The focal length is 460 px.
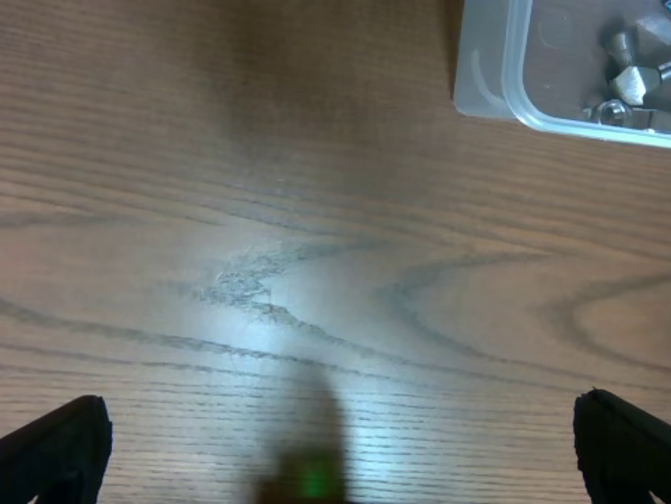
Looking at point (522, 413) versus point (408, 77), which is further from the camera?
point (522, 413)

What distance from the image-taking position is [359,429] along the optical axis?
0.964ft

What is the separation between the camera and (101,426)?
9.4 centimetres

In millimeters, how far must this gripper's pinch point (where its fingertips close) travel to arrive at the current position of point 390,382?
202

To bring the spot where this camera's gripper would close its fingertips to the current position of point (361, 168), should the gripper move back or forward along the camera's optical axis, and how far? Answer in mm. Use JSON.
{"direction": "forward", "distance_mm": 162}

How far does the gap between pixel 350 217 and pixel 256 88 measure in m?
0.086

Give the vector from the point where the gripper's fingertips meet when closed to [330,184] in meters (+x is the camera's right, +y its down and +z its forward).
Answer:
(-0.006, -0.072, 0.162)

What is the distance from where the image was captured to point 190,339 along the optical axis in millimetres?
272

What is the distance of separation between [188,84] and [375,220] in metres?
0.124

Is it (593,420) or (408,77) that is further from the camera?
(408,77)

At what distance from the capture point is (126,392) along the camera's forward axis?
0.906ft

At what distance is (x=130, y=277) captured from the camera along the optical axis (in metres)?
0.261

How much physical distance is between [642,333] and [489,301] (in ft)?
0.374

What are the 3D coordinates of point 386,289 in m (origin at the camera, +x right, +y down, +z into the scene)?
(0.031, 0.022, 0.274)

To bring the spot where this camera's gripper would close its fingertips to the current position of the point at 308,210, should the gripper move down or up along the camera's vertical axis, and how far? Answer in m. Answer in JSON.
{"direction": "up", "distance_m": 0.057}

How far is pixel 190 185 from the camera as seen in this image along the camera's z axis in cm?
25.2

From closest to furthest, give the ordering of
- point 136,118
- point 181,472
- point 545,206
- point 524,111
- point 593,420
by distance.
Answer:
point 593,420
point 524,111
point 136,118
point 545,206
point 181,472

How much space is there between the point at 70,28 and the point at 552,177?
0.273 meters

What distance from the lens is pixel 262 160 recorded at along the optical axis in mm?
252

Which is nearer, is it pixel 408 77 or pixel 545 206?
pixel 408 77

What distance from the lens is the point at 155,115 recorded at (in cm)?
24.3

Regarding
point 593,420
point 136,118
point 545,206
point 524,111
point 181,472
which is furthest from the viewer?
point 181,472

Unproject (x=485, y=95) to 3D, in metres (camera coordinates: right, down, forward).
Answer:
(0.084, -0.087, 0.248)

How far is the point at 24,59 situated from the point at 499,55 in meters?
0.227

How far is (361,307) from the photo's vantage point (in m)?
0.275

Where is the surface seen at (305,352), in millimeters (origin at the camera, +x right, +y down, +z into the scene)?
(-18, 61, 279)

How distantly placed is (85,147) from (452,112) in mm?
199
